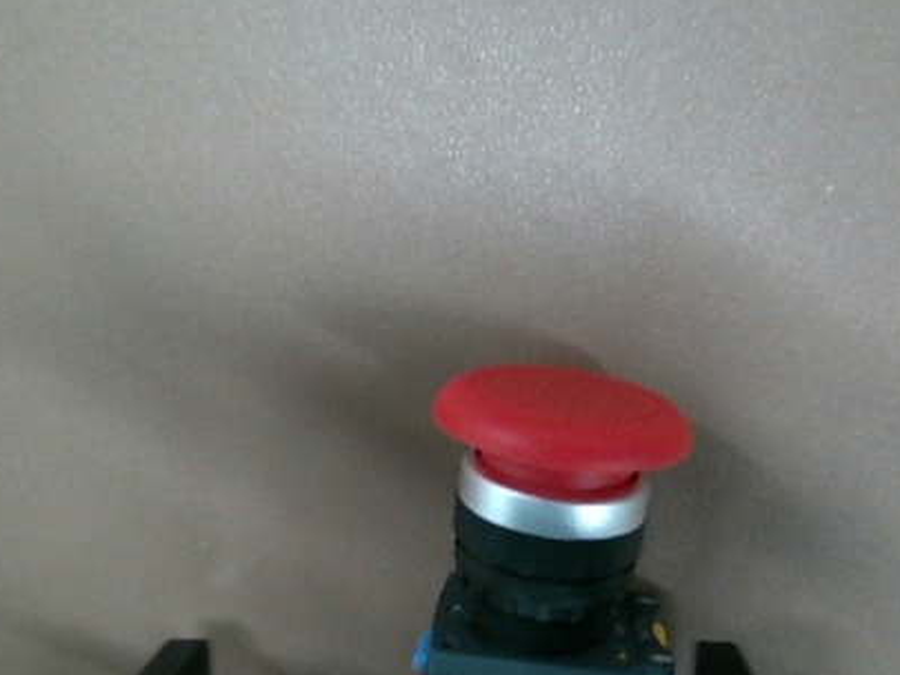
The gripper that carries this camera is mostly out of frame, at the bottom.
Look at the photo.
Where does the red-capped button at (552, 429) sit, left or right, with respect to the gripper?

Right.

